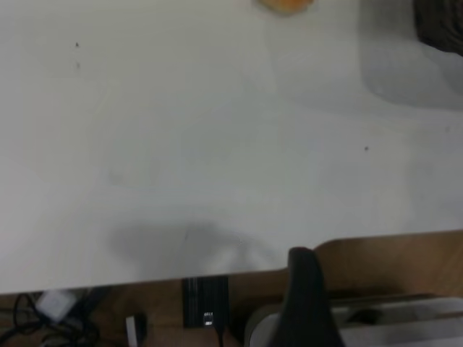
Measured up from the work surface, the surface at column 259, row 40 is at 0.0 cm.
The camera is 42.7 cm above the work surface.
